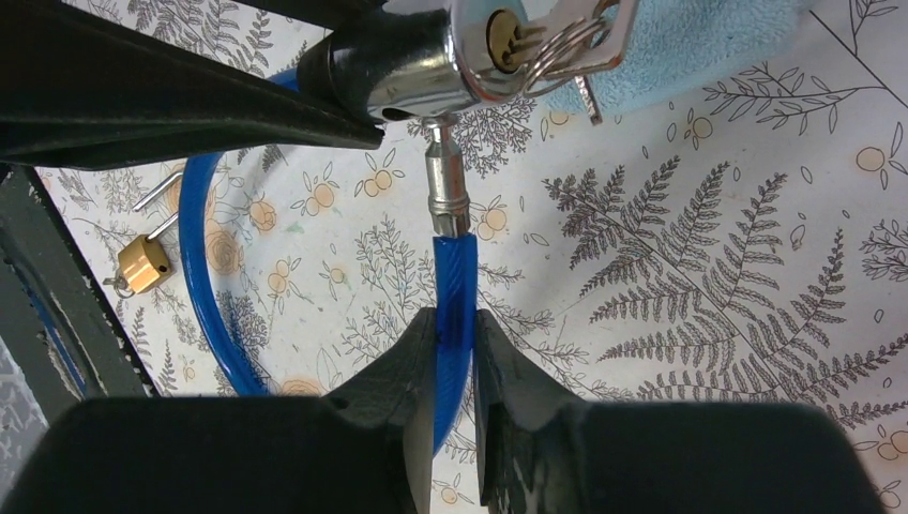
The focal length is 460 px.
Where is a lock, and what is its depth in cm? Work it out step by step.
Location: (146, 270)
Edges: (132, 242), (154, 286)
Apparent size = sqrt((154 - 132)**2 + (286 - 242)**2) = 49 px
Real size ~ 3.1 cm
Distance from the camera = focal length * real size / apparent size = 460 * 3.1 / 49 = 29.1 cm
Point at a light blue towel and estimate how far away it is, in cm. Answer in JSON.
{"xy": [698, 38], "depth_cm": 14.9}
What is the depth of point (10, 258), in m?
0.349
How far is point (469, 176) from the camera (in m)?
0.215
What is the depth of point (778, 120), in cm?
17.0
